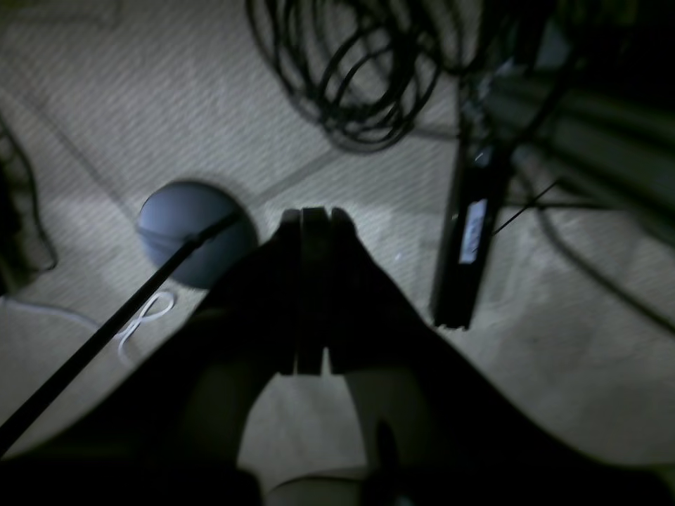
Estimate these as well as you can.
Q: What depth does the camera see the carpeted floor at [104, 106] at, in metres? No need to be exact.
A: 0.64 m
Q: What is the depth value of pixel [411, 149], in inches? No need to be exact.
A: 25 in
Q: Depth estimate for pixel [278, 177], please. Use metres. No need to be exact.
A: 0.67 m
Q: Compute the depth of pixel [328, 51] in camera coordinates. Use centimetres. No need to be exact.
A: 57 cm
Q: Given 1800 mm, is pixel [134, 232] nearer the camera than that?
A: Yes
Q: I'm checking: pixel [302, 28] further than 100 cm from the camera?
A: No
